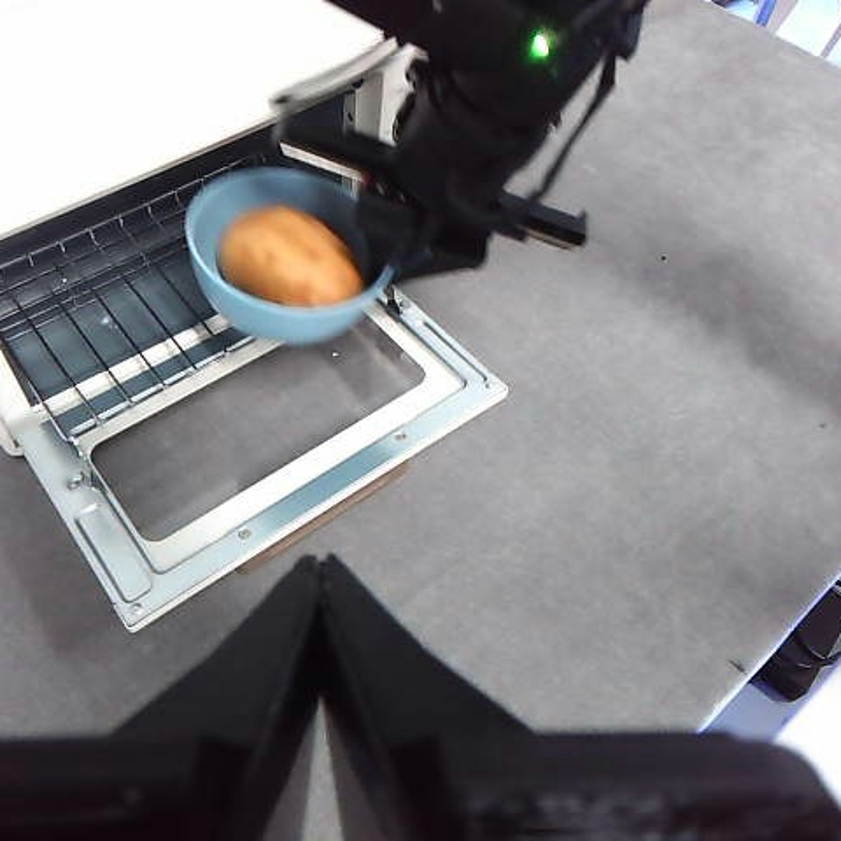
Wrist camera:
Operator: Need to know how long the potato at (279, 253) is before moving on.
Robot: In real life, the potato at (279, 253) is about 9.0 centimeters long.
